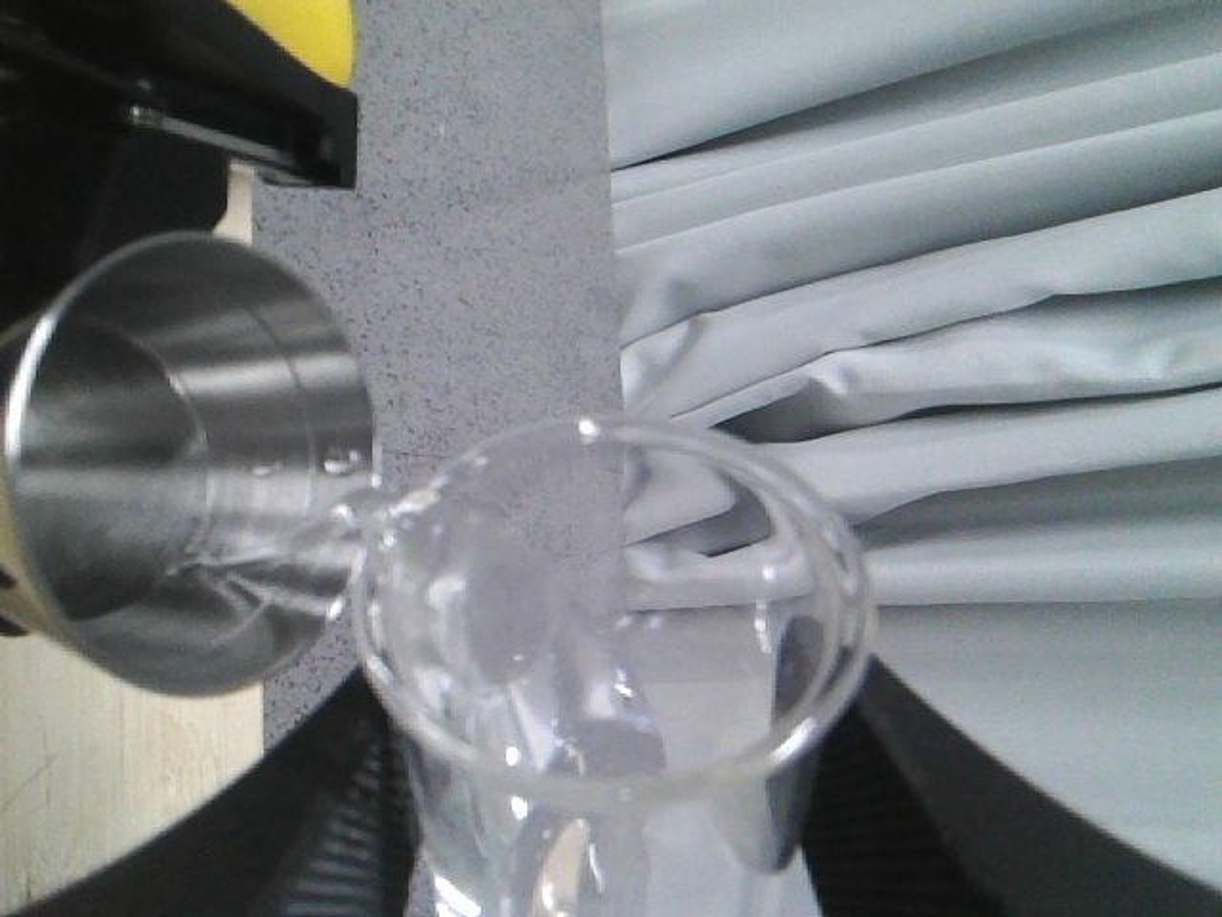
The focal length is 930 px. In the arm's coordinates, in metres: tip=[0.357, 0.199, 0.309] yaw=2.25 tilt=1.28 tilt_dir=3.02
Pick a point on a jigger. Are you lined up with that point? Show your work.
Jigger: at (188, 415)
Going straight down, the gripper lands at: (566, 696)
Offset right in the image ≈ -0.033 m
Offset up in the image ≈ 0.034 m
Image right, in the arm's axes = (cos(yaw), sin(yaw)) = (cos(2.25), sin(2.25)) = (-0.628, 0.778)
Image up, in the arm's axes = (-sin(yaw), cos(yaw)) = (-0.778, -0.628)
Move = offset right × image right + offset up × image up = -0.033 × (-0.628, 0.778) + 0.034 × (-0.778, -0.628) = (-0.006, -0.047) m
Goal = tip + move = (0.357, 0.199) + (-0.006, -0.047) = (0.351, 0.152) m
Length of the move = √((-0.006)² + (-0.047)²) = 0.047 m
Lined up (within 0.02 m)? 0.047 ≥ 0.02, so no
